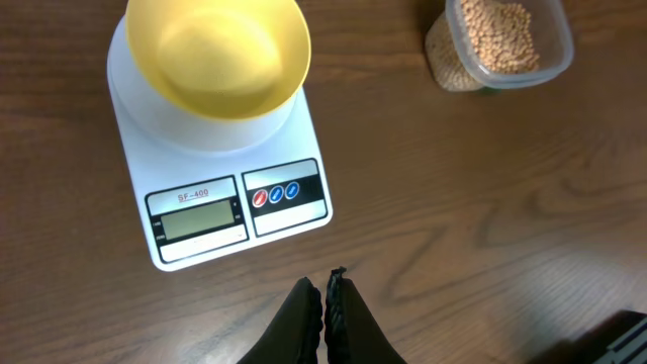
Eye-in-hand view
Operator: What's the camera-distance offset of pixel (501,50) beyond pixel (9,102) (meters)? Answer in a sentence.
Robot: The range offset of pixel (501,50) beyond pixel (9,102) is 0.117 metres.
Operator: Of pixel (506,309) and pixel (194,37), which one is farther from the camera? Answer in a sentence.
Robot: Comparing how far pixel (194,37) and pixel (506,309) are from the camera, the farther is pixel (506,309).
Operator: How much distance separates the camera from pixel (614,258) (meters)? Answer in a sentence.
Robot: In camera coordinates, pixel (614,258) has a depth of 0.456 metres.
Operator: Can you tell how far pixel (306,260) is from the camera (meters)? Answer in a sentence.
Robot: Pixel (306,260) sits 0.301 metres from the camera.
Operator: Give me the depth of pixel (463,48). (in meters) Answer in a sentence.
Robot: The distance from the camera to pixel (463,48) is 0.312 metres.
Operator: how far apart pixel (306,260) and pixel (194,37)
(in meters) Answer in a sentence.
Robot: The actual distance between pixel (306,260) and pixel (194,37) is close to 0.206 metres.
